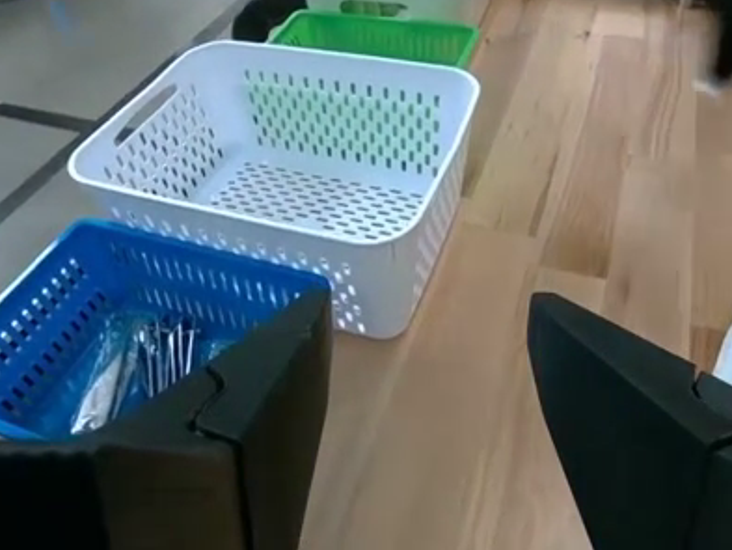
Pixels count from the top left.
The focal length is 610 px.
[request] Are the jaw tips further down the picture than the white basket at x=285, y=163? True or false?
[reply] true
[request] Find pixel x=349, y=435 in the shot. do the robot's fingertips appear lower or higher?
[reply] higher
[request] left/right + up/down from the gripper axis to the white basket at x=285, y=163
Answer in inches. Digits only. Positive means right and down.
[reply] -3.1, 2.0
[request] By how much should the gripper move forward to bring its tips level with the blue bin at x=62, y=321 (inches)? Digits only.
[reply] 7.1
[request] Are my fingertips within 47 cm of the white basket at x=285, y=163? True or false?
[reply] true
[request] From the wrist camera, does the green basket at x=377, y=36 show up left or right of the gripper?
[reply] left
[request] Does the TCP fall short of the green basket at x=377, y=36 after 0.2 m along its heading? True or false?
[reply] true
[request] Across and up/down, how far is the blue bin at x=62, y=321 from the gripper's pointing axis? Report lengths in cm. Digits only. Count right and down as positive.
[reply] -17.8, 10.0
